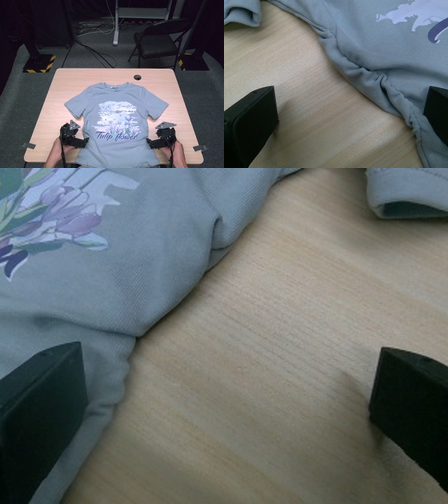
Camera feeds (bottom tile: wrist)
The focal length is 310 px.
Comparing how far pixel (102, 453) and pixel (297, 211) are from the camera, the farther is pixel (297, 211).
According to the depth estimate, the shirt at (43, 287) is 3.5 inches from the camera.
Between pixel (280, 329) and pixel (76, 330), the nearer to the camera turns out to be pixel (76, 330).
